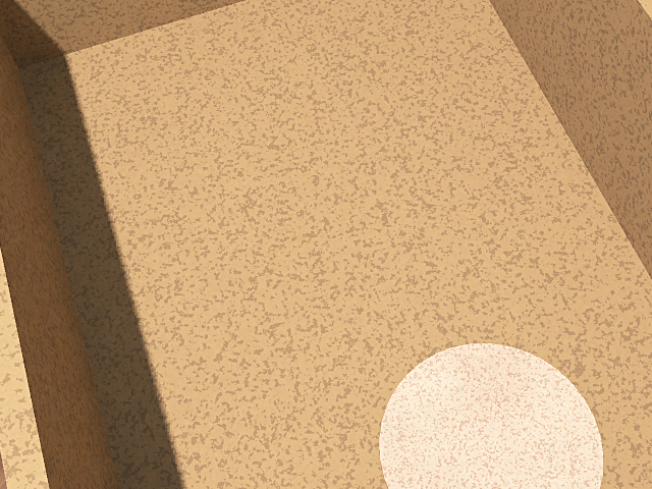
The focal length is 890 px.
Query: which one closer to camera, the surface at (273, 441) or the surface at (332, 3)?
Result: the surface at (273, 441)
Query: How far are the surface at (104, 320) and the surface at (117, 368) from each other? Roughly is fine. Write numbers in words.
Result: three centimetres
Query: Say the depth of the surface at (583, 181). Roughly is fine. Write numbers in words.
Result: forty-seven centimetres
